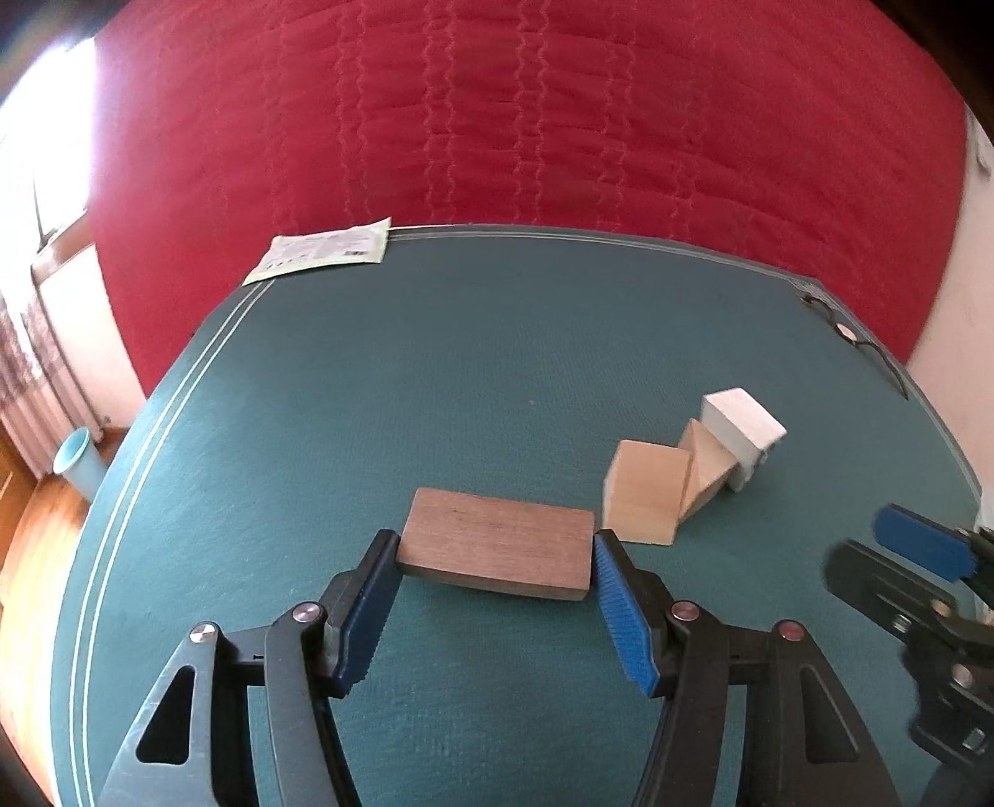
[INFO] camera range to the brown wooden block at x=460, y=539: 4.5 inches
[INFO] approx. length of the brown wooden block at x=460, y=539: 2.3 inches
